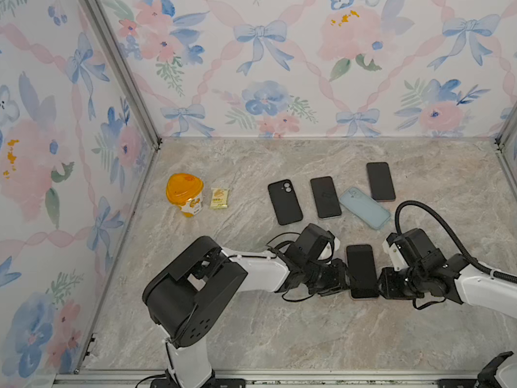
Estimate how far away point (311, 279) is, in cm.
78.8
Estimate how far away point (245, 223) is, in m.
1.03
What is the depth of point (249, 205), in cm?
106.8
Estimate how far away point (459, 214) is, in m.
1.06
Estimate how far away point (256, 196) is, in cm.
109.0
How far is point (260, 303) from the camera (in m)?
0.89
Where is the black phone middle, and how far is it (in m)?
(327, 201), 1.070 m
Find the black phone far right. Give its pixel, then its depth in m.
(382, 189), 1.097 m
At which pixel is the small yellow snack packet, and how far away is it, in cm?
(219, 196), 106.9 cm
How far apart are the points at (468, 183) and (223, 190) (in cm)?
75.2
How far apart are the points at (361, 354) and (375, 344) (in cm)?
3.9
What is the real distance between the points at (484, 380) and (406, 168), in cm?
63.1
